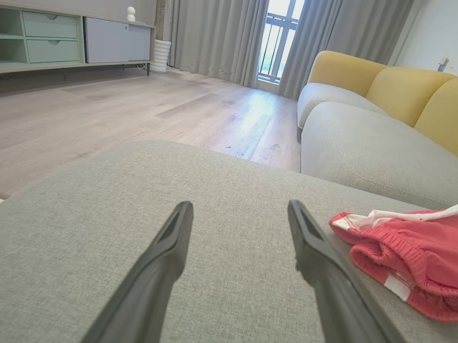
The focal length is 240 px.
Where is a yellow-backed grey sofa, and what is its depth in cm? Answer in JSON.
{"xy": [393, 158], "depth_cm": 64.8}
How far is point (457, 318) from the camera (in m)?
0.177
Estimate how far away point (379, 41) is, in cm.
291.9
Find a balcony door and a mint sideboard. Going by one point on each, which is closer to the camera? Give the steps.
Balcony door: pixel (277, 39), depth ≈ 332.3 cm
Mint sideboard: pixel (20, 45), depth ≈ 134.4 cm
Depths: 134.4 < 332.3
Closer to the camera: mint sideboard
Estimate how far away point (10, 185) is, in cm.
77.1
